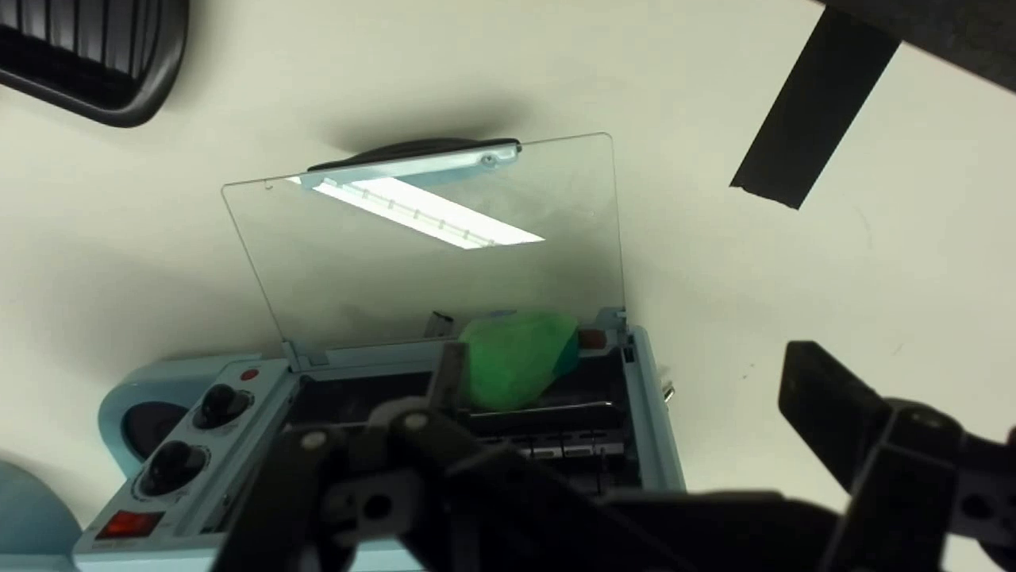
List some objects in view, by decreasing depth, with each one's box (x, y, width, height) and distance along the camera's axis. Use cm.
light blue appliance: [75, 134, 608, 437]; 44.0 cm
black plastic tray: [0, 0, 189, 127]; 37.4 cm
black tape strip: [731, 7, 169, 201]; 34.2 cm

